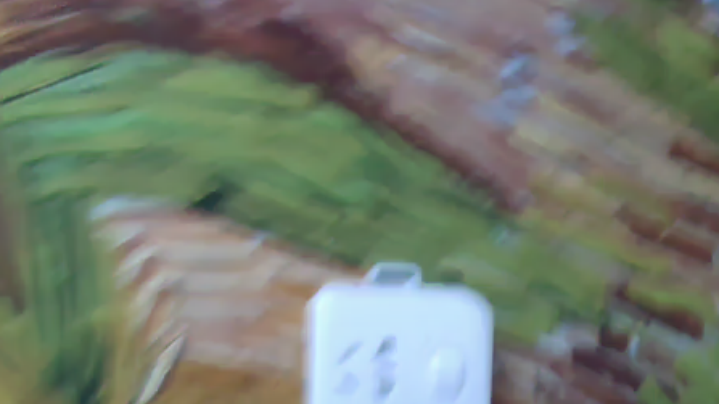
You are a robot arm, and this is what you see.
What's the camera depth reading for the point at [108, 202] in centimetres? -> 31.4 cm.
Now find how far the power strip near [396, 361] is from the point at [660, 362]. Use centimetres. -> 13.5 cm.
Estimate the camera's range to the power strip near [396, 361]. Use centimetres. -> 29.4 cm.
